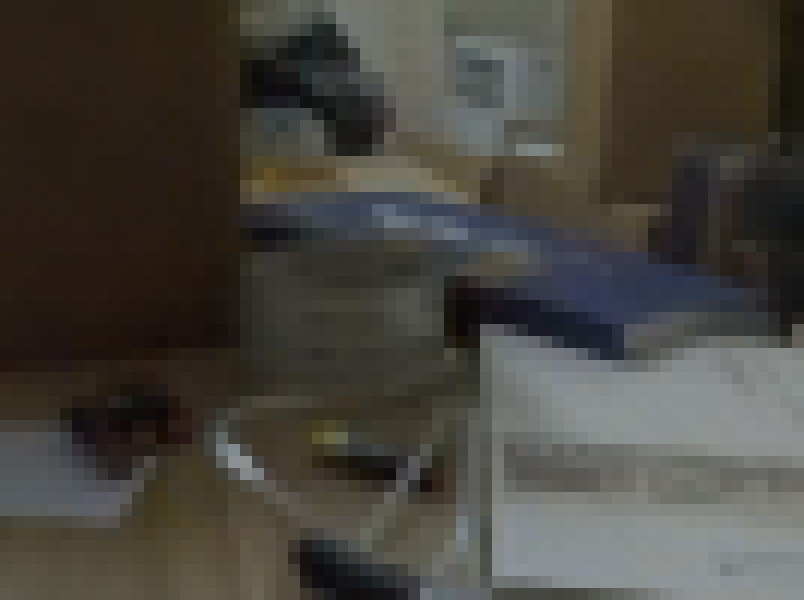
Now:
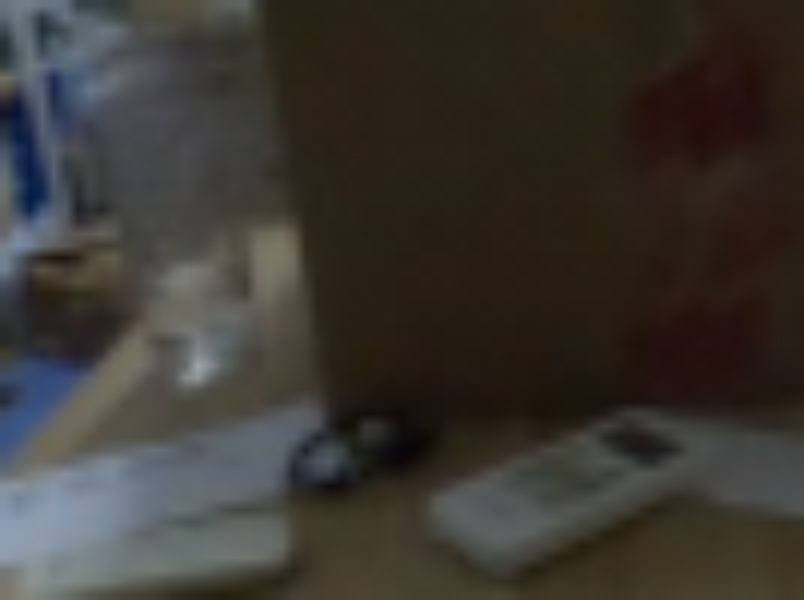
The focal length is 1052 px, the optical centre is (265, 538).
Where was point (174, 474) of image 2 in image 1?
out of view
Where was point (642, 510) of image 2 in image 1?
out of view
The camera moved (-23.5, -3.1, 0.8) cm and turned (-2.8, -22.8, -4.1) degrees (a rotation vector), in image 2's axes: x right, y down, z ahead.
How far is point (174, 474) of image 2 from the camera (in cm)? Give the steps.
In image 1: out of view, so can't triangulate
Depth ≈ 54.2 cm
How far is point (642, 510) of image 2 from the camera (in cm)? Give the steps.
In image 1: out of view, so can't triangulate
Depth ≈ 43.2 cm
